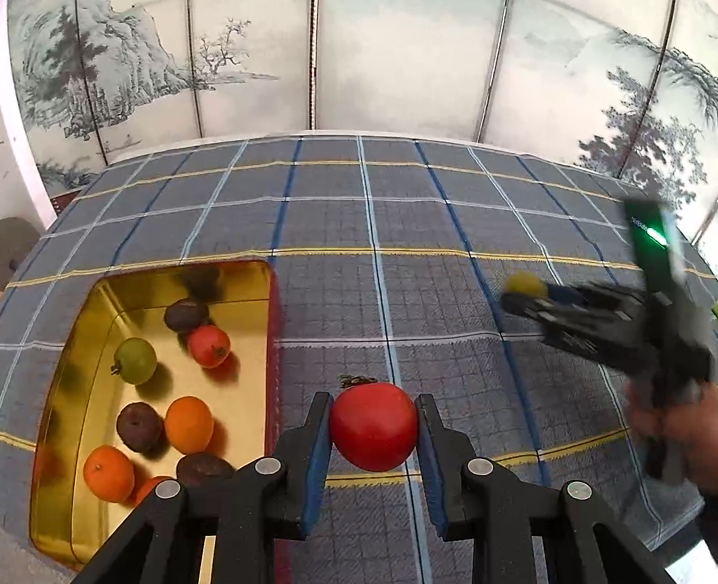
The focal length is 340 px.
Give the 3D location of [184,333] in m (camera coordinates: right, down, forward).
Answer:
(-0.148, 0.033, 0.255)

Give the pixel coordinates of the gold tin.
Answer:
[77,339]

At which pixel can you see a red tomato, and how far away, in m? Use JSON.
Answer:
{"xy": [373, 425], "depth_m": 0.097}

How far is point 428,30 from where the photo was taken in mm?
661

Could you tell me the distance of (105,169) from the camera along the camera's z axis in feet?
1.676

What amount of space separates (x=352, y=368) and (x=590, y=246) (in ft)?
1.228

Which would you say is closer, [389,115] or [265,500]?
[265,500]

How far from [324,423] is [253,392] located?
148 mm

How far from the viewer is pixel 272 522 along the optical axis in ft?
0.192

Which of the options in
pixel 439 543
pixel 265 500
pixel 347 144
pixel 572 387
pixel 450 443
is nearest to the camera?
pixel 265 500

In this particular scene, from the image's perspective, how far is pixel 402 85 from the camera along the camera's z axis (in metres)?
0.787

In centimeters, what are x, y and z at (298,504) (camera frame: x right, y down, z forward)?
(-1.4, 4.7, 6.3)

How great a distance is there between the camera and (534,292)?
25.6cm

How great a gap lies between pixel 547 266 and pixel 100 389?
46.6cm

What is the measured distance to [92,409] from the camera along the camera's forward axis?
0.646 feet

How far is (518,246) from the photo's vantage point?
0.362 metres

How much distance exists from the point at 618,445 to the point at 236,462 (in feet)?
0.974

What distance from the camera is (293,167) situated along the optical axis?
1.530 feet

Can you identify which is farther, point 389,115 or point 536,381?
point 389,115
